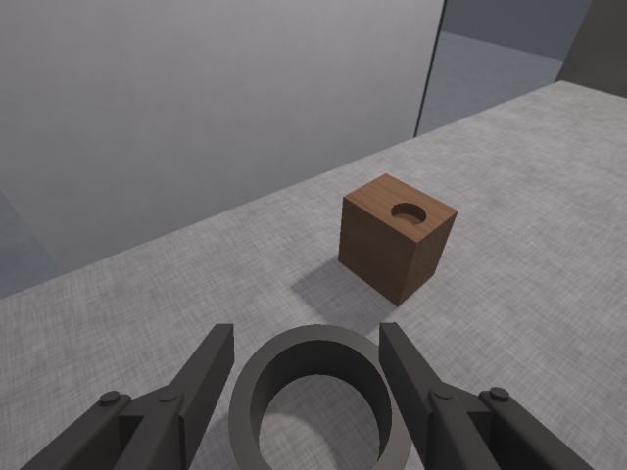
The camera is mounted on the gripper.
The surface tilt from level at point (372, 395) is 90 deg.
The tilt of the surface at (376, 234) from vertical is 0 deg.
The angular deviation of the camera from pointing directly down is 47 deg.
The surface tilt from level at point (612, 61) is 90 deg.
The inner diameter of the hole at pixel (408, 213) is 1 inch.
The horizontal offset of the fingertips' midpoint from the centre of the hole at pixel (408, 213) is 6 inches.
